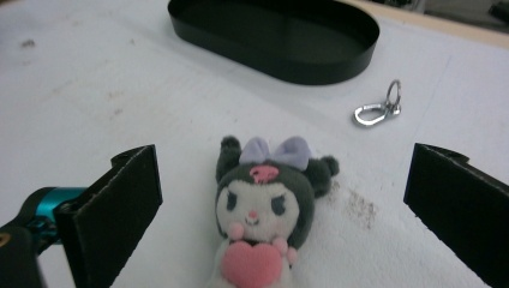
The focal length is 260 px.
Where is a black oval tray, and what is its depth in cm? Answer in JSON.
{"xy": [304, 40], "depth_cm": 34.6}
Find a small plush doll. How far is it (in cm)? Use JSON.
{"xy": [270, 183], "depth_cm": 15.4}
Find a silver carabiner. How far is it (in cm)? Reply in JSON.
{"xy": [389, 108], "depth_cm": 25.2}
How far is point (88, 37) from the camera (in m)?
0.380
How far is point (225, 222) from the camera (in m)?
0.151
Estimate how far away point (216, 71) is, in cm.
31.4
